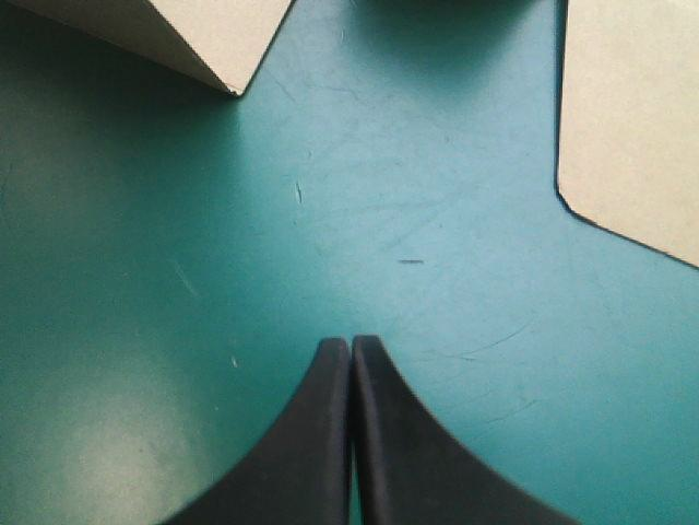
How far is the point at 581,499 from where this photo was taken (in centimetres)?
18.3

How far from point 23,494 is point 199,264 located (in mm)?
95

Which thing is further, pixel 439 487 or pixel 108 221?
pixel 108 221

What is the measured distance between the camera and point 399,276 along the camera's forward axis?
200mm

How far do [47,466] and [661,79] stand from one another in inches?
10.59

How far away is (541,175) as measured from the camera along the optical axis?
209 millimetres

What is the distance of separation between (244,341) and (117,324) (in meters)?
0.05

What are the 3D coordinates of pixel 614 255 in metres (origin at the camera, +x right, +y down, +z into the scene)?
(0.100, 0.007, 0.202)

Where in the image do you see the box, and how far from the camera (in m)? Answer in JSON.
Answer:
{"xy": [185, 32], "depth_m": 0.166}

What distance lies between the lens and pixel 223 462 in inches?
7.30

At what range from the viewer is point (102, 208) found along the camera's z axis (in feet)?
0.67

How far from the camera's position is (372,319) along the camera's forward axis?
0.643 ft

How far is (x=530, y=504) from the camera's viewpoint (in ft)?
0.20

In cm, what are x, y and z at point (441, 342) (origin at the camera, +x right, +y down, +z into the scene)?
(3.5, 3.9, 19.4)

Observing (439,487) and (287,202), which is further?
(287,202)

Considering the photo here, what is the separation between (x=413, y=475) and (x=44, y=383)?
169 mm

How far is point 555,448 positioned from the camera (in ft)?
0.61
